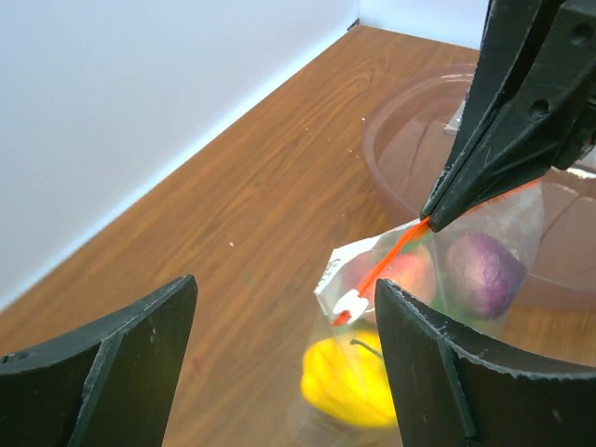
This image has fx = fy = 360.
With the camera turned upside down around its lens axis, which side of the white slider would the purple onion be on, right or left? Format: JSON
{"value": "left"}
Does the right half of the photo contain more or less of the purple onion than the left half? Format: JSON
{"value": "more"}
